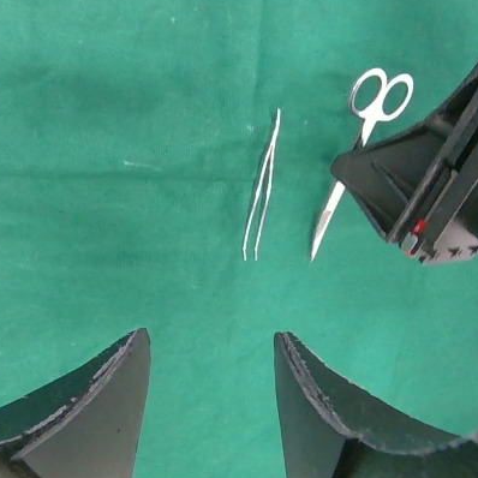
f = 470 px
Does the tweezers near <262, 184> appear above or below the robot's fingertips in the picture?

The tweezers near <262, 184> appears above the robot's fingertips in the picture.

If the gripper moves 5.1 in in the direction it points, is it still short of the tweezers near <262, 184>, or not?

Yes

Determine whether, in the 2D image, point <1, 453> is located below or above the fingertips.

Point <1, 453> appears below the fingertips in the 2D image.

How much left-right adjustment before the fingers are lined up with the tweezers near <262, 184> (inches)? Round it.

Relative to the jaws, the side-to-side position of the tweezers near <262, 184> is 1 in to the right.

